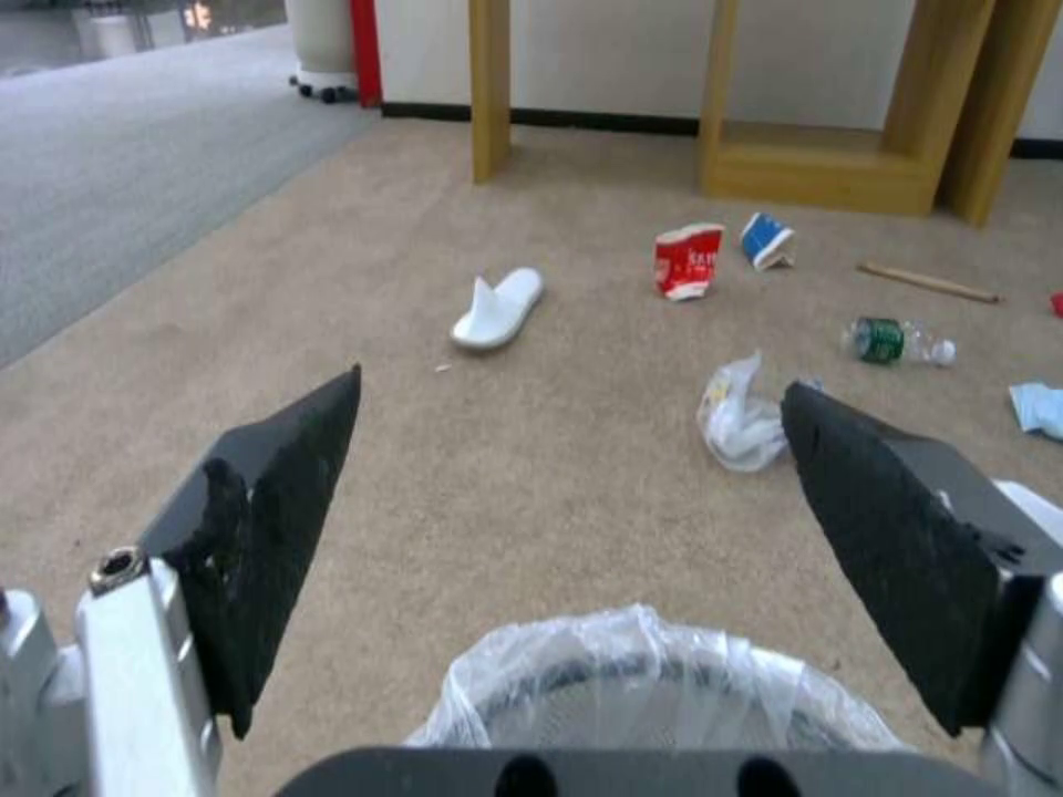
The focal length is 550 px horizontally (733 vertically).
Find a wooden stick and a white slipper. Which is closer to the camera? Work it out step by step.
Wooden stick: at (920, 280), depth ≈ 112.2 cm
White slipper: at (493, 322), depth ≈ 93.4 cm
Compare the depths: 93.4 < 112.2
Closer to the camera: white slipper
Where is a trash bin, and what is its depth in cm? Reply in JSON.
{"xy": [621, 679], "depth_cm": 21.5}
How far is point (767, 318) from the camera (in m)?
1.021
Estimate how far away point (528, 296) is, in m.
1.024
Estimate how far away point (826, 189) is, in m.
1.438
